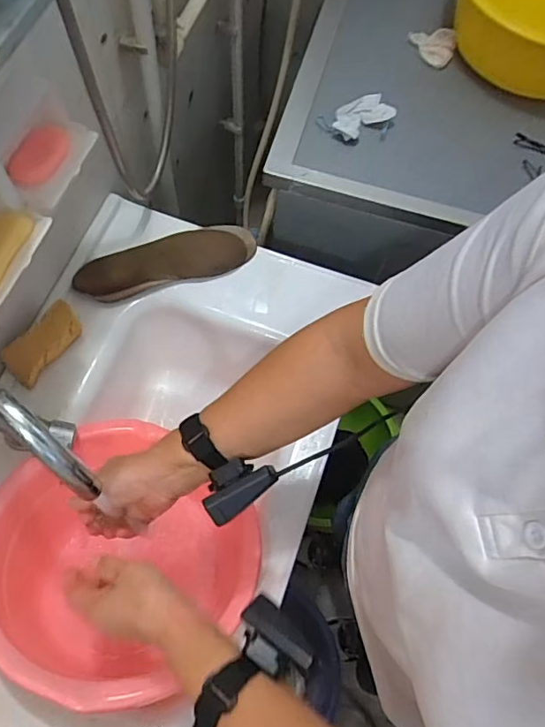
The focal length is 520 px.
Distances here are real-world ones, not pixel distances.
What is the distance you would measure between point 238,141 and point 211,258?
54.8 centimetres

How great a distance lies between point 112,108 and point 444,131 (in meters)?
0.511

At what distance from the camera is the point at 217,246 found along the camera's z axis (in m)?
0.810

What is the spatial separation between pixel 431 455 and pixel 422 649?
113 mm

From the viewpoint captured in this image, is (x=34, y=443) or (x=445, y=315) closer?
(x=445, y=315)

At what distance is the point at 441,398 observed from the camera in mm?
302

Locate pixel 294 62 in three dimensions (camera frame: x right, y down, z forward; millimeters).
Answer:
(42, -585, 1023)

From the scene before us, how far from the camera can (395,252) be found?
34.32 inches

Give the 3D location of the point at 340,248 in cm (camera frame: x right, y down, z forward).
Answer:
(11.7, -19.8, 90.6)

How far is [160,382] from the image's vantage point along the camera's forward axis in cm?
83.8

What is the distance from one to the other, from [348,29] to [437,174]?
327mm

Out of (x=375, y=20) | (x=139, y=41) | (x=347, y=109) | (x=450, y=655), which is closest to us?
(x=450, y=655)

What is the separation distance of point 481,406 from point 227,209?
1.207 metres

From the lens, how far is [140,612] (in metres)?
0.428

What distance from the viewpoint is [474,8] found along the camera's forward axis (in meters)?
0.812

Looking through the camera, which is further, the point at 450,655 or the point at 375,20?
the point at 375,20

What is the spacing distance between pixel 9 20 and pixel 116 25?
31.2cm

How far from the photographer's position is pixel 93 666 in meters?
0.604

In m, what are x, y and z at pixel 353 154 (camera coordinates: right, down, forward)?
(0.125, -0.323, 0.813)

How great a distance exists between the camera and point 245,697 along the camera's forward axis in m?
0.389

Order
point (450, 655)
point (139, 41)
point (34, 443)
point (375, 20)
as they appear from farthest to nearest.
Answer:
point (375, 20) > point (139, 41) > point (34, 443) > point (450, 655)

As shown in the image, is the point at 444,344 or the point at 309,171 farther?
the point at 309,171

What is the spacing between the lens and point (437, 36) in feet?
2.849
